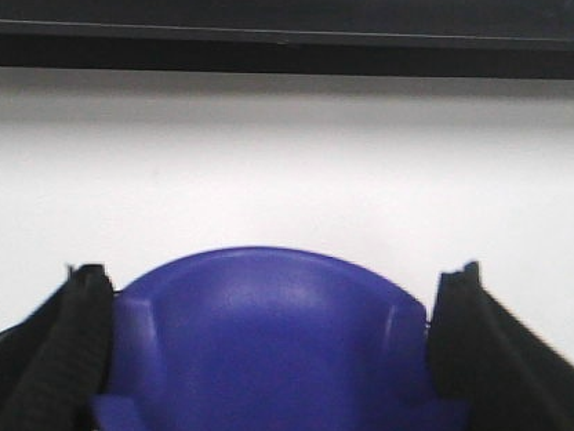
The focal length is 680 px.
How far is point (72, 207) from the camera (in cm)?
40.9
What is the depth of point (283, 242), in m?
0.440
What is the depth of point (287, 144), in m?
0.423
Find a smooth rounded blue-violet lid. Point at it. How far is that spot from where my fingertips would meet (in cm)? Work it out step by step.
Where the fingertips would meet: pixel (275, 316), depth ~ 11.6 cm
Smooth rounded blue-violet lid: pixel (269, 365), depth ~ 11.9 cm
Ahead = object depth - fingertip depth = 11.9 - 11.6 = 0.3 cm
Right of the fingertips ~ -0.1 cm
Down from the fingertips ~ 0.9 cm
Total distance = sqrt(ahead**2 + right**2 + down**2) = sqrt(0.3**2 + (-0.1)**2 + 0.9**2) = 1.0 cm
